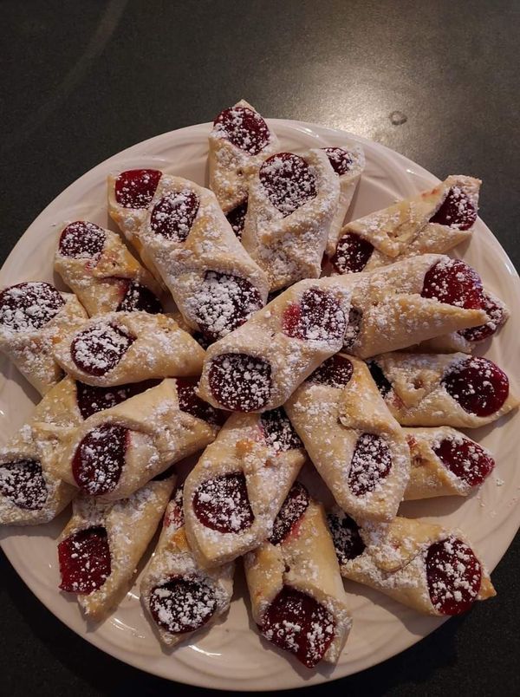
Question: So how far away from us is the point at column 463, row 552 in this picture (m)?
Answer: 0.378 metres.

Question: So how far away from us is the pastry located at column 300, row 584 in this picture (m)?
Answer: 0.369 metres.

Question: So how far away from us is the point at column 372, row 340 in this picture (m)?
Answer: 0.382 metres.

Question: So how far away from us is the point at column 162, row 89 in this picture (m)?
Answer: 0.490 metres.

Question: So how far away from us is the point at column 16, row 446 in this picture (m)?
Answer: 0.386 metres.

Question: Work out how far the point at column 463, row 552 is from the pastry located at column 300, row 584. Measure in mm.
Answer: 70 millimetres.

